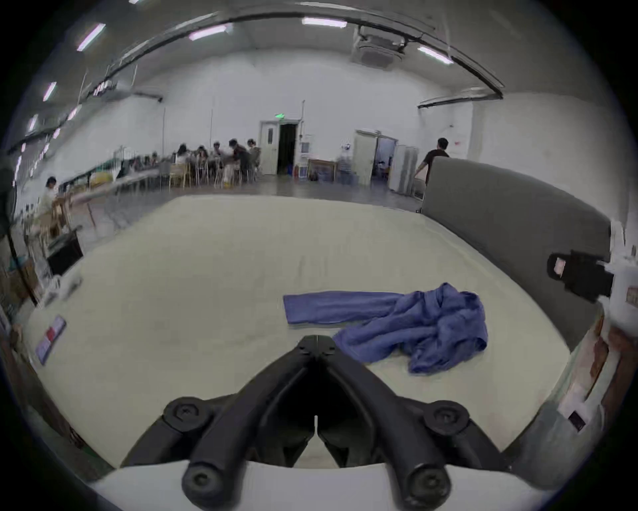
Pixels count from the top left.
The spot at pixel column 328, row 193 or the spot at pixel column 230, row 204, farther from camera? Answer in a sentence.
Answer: The spot at pixel column 328, row 193 is the more distant one.
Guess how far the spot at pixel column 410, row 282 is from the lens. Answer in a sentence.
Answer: That's 0.520m.
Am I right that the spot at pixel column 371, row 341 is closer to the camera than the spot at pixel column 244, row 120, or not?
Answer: Yes
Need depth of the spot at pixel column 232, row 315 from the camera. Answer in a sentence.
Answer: I'd estimate 0.345m.
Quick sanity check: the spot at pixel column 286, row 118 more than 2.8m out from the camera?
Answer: Yes
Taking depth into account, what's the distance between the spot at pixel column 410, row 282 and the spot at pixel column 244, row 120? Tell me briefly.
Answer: Close to 7.704m.
